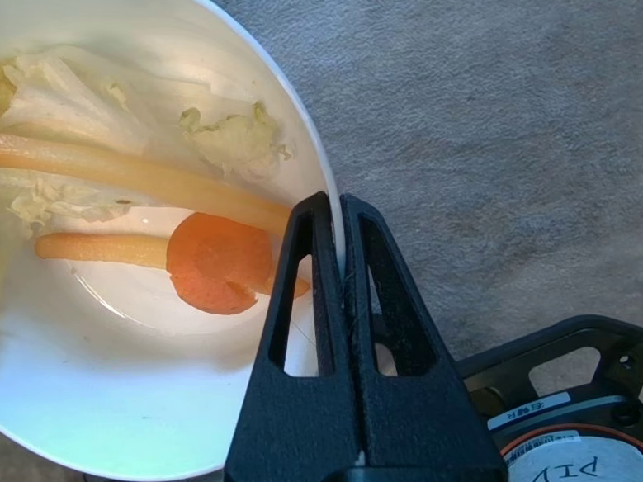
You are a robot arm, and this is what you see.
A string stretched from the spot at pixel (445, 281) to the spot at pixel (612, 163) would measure 10.5 in.
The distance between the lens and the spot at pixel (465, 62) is 27.7 in.
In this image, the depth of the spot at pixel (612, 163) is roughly 27.7 in.
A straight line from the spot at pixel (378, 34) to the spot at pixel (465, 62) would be 4.7 in long.
